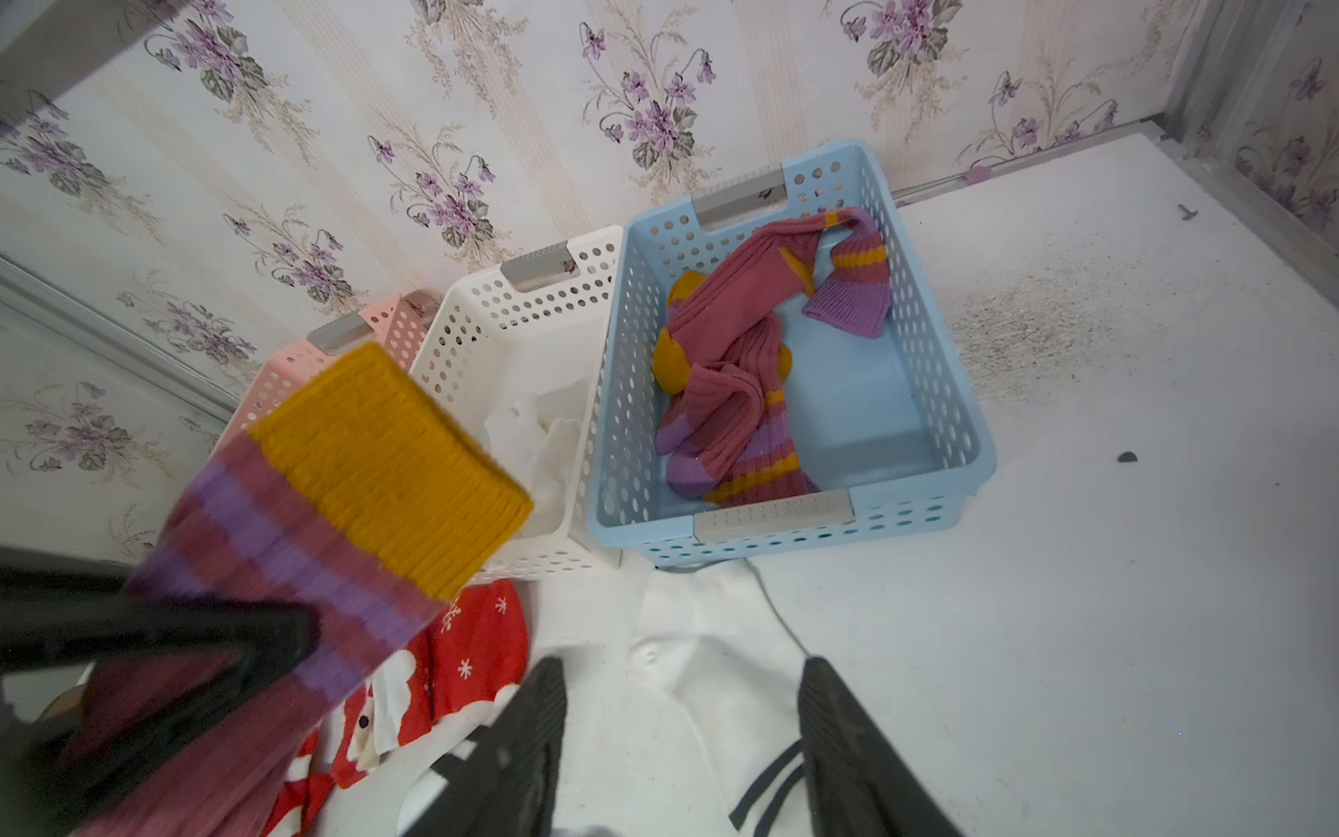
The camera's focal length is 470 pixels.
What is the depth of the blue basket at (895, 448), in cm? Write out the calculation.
True size ~ 21.3 cm
Edges: (604, 376), (946, 328)
Size in pixels = sqrt((946 - 604)**2 + (376 - 328)**2) = 345 px
Distance = focal length * true size / size in pixels = 470 * 21.3 / 345 = 29.0 cm
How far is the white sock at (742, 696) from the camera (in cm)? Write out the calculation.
True size ~ 7.5 cm
Edges: (694, 727), (805, 657)
Size in pixels = sqrt((805 - 694)**2 + (727 - 657)**2) = 131 px
Distance = focal length * true size / size in pixels = 470 * 7.5 / 131 = 26.9 cm
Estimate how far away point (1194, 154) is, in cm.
38.3
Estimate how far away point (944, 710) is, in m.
0.24
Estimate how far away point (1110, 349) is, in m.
0.30
